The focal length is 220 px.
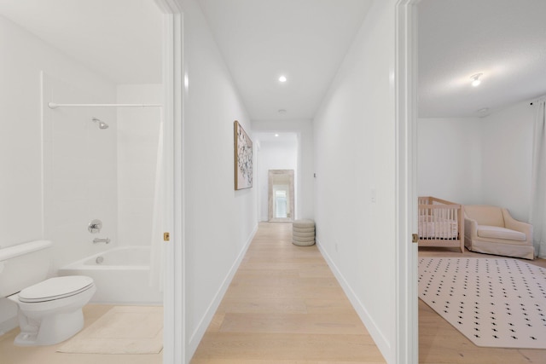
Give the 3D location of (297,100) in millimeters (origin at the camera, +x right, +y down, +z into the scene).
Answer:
(390, -1315, 3510)

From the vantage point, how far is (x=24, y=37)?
183cm

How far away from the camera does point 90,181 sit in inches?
98.2

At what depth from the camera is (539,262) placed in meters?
3.19

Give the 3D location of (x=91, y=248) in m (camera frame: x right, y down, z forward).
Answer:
(-2.05, 0.75, 2.48)

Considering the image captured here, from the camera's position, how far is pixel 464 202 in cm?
462

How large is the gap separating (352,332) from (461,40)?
9.46 feet

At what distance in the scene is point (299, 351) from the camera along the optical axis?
147 centimetres

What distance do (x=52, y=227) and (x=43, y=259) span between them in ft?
1.31

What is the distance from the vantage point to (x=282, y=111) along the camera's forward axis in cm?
405

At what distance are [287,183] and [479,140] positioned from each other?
5628 millimetres

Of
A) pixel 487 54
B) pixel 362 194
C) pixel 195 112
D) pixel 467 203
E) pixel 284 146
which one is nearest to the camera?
pixel 195 112

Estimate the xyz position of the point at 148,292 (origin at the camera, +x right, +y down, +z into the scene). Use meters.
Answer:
(-1.20, 1.07, 2.12)

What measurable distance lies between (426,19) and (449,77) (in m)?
1.44

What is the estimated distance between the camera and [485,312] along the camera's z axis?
1.90 meters

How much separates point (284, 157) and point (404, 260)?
6.47 metres

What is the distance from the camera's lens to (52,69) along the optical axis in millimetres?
2090

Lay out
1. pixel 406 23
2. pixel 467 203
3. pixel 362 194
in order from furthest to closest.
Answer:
1. pixel 467 203
2. pixel 362 194
3. pixel 406 23

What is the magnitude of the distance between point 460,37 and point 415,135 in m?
1.74

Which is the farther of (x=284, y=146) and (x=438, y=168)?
(x=284, y=146)

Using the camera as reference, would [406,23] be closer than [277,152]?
Yes

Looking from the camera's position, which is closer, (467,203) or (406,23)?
(406,23)

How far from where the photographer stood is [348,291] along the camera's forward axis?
2143 mm
